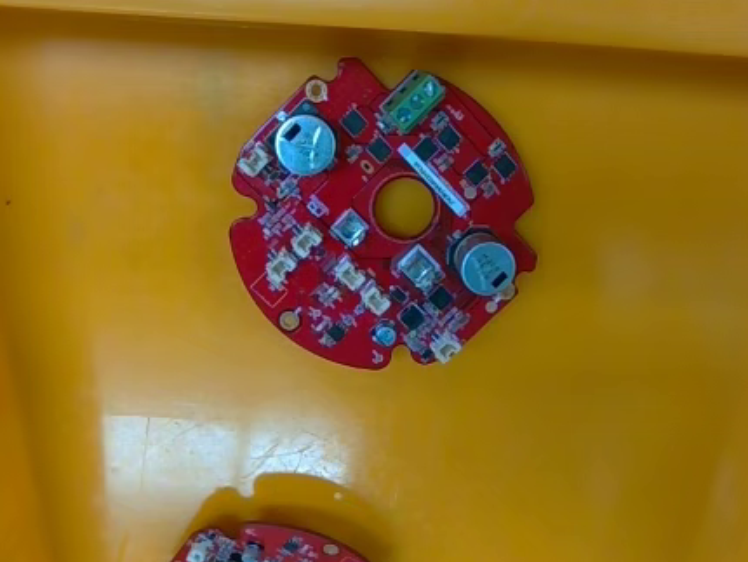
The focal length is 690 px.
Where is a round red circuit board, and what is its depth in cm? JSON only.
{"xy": [322, 261], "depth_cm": 21.0}
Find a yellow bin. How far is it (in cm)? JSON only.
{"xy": [656, 14], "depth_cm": 13.3}
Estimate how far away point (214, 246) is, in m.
0.222
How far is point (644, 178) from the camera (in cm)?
21.2
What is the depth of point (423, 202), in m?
0.212
